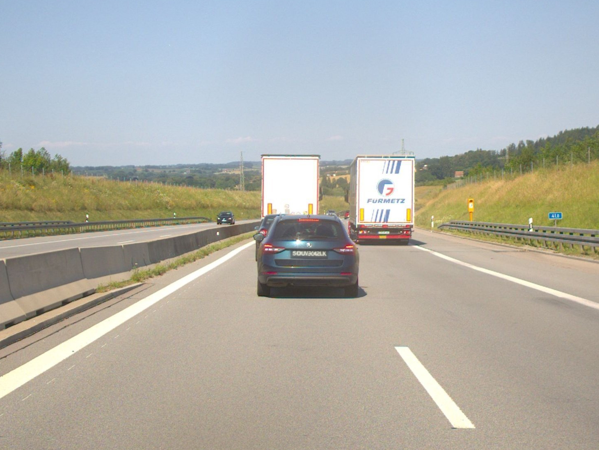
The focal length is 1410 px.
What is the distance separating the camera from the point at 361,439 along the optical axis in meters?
9.41

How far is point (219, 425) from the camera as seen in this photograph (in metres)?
9.90

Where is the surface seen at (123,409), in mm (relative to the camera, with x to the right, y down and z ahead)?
(-1338, 1396, 10719)

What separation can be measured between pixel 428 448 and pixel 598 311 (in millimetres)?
13069

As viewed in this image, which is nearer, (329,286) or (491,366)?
(491,366)

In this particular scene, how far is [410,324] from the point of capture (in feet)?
61.7

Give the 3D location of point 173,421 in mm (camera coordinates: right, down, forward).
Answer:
(-906, 1406, 10129)

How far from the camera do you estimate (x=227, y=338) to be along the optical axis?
16.6m

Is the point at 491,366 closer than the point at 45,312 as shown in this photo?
Yes

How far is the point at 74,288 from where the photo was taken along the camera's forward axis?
70.1ft

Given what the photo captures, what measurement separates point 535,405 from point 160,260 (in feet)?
75.7

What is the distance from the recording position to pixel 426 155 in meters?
60.7

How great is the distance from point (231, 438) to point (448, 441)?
1446 millimetres

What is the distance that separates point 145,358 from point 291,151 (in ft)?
155

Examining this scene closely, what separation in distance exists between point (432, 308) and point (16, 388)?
1096cm

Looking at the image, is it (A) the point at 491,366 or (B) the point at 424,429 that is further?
(A) the point at 491,366

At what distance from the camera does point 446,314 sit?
2068 cm

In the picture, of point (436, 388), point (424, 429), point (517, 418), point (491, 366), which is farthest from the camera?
point (491, 366)

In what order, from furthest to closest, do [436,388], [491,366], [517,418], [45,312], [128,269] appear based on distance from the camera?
1. [128,269]
2. [45,312]
3. [491,366]
4. [436,388]
5. [517,418]

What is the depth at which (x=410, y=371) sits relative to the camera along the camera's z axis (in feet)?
43.7

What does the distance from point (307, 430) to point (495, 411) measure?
1796 millimetres

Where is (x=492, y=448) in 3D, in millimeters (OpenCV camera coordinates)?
(1262, 1444, 9160)

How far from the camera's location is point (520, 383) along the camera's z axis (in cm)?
1257
